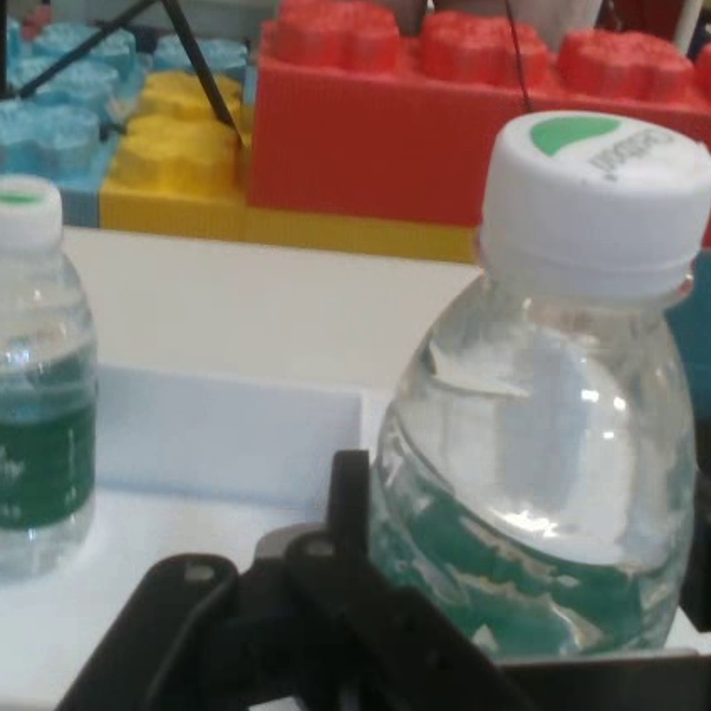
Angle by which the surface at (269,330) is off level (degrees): 0
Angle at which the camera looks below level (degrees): 33
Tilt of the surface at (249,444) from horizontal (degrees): 89
